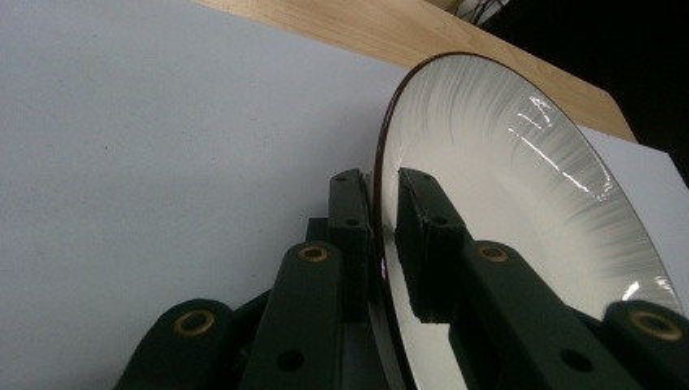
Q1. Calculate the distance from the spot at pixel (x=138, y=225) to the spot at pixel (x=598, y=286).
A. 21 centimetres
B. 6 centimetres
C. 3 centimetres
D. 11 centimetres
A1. A

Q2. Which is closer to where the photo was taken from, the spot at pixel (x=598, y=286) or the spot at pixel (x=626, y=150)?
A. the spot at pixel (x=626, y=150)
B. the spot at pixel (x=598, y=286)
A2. B

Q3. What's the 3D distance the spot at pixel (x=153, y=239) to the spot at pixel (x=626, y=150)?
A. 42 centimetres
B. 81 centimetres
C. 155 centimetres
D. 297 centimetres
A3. A

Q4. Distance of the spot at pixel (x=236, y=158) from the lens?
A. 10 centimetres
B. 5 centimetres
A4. A

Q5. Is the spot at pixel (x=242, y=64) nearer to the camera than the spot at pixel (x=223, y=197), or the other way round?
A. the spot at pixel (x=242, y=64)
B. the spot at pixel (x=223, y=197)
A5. B

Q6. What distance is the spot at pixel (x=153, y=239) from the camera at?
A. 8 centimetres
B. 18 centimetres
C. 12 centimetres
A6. A

